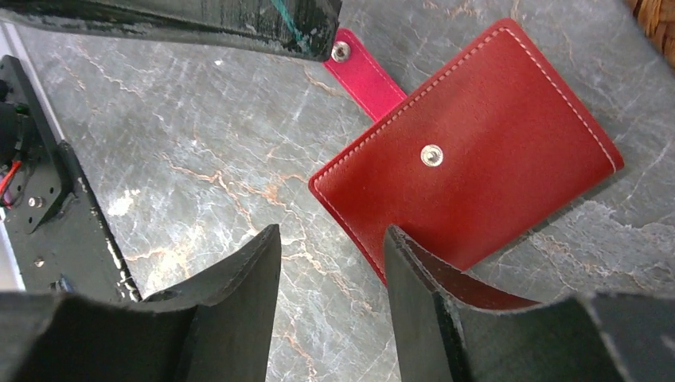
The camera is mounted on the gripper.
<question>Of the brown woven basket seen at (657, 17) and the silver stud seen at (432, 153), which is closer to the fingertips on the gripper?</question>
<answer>silver stud</answer>
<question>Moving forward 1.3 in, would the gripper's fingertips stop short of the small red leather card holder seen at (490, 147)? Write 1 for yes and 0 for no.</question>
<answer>0</answer>
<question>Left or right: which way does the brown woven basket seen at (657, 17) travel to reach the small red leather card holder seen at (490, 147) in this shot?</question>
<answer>left</answer>
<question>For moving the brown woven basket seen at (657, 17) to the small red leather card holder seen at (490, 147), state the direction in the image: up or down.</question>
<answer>down</answer>
